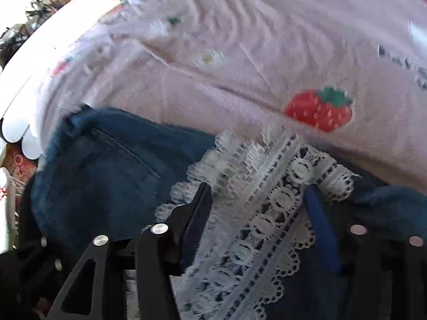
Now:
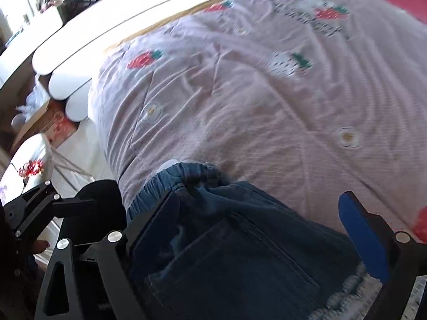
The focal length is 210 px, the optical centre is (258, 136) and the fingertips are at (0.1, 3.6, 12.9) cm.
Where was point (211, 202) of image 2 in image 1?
[78, 125]
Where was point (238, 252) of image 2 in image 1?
[95, 159]
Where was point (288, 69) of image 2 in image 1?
[161, 29]
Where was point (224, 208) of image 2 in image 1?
[87, 127]
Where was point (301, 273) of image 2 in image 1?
[144, 167]
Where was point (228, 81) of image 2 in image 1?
[117, 56]
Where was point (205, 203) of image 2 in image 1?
[74, 127]
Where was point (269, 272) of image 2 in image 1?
[118, 172]
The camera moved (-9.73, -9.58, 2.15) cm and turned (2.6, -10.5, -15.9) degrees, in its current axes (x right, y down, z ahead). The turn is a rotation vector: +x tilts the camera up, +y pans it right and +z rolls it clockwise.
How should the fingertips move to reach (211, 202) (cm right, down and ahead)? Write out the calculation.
Same point in image 1: (78, 125)
Lens distortion: too large to triangulate
Depth by eye ≈ 14.9 cm
Right of the camera ≈ -3.6 cm
Down from the camera ≈ 4.9 cm
Offset = (right, down, depth) - fingertips = (-3.6, 4.9, 14.9) - (0.1, 3.6, 12.9) = (-3.7, 1.3, 2.0) cm
Would closing now pinch that exact spot? no
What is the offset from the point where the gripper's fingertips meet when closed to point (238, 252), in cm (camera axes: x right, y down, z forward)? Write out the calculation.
Same point in image 1: (95, 159)
Lens distortion: too large to triangulate
Depth by eye ≈ 13.8 cm
Right of the camera ≈ -1.5 cm
Down from the camera ≈ 8.6 cm
Offset = (right, down, depth) - fingertips = (-1.5, 8.6, 13.8) - (0.1, 3.6, 12.9) = (-1.6, 5.0, 0.9) cm
Would closing now pinch that exact spot? no
